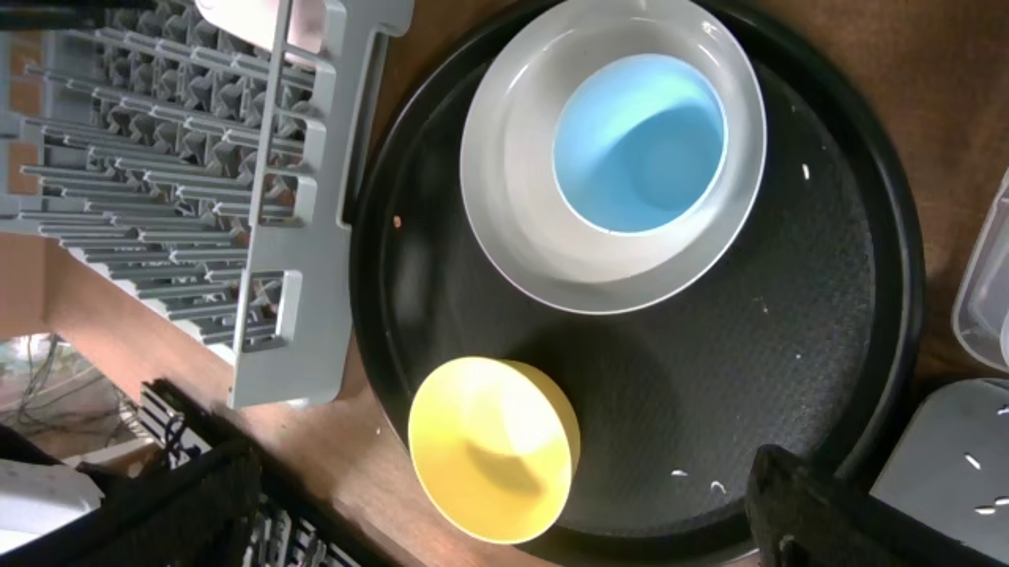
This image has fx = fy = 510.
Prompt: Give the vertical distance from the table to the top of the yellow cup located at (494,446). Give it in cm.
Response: 4.9

